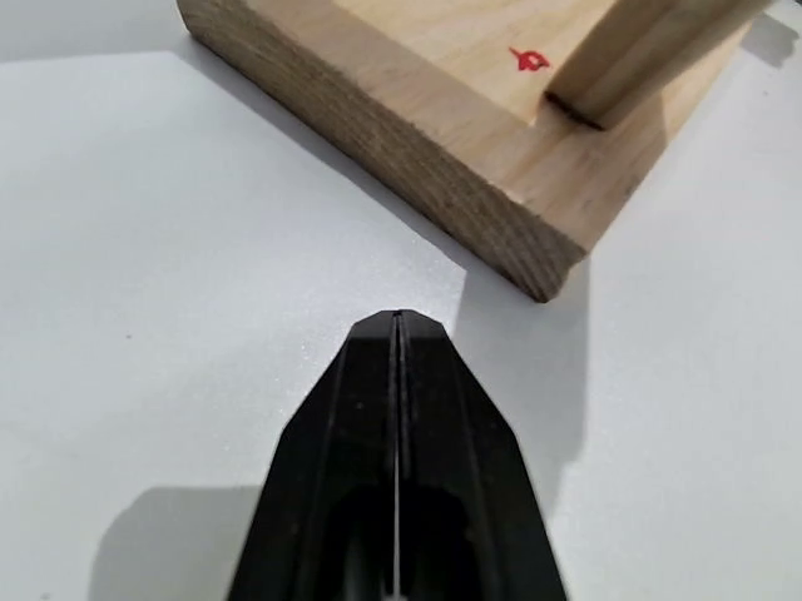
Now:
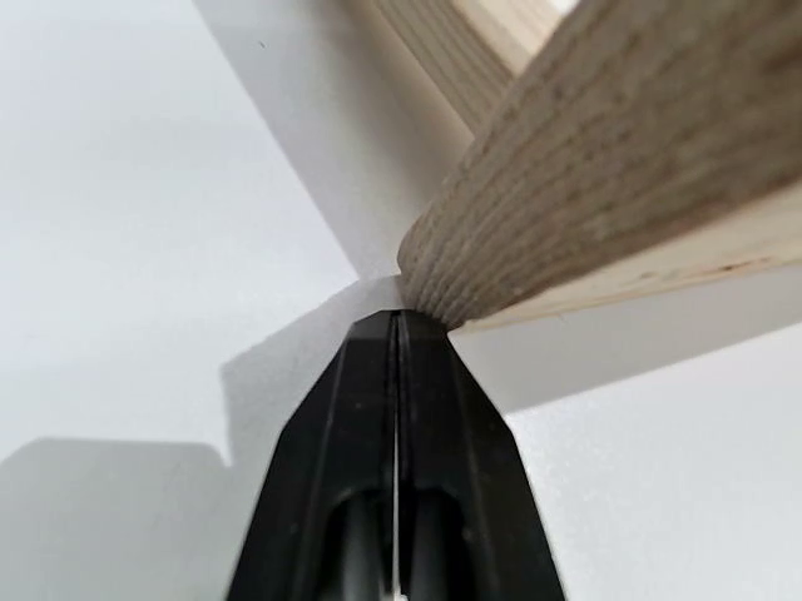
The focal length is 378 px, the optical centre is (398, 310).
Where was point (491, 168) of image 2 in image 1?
moved
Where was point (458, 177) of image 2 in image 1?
moved
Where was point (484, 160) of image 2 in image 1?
moved
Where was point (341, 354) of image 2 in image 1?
on the gripper
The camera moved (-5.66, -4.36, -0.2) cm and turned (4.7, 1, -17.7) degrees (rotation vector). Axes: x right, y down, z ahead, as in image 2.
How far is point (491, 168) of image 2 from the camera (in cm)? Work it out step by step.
Match in image 1: it moved, so can't triangulate
Estimated depth ≈ 6.3 cm
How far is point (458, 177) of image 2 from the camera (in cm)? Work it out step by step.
Match in image 1: it moved, so can't triangulate
Estimated depth ≈ 6.8 cm
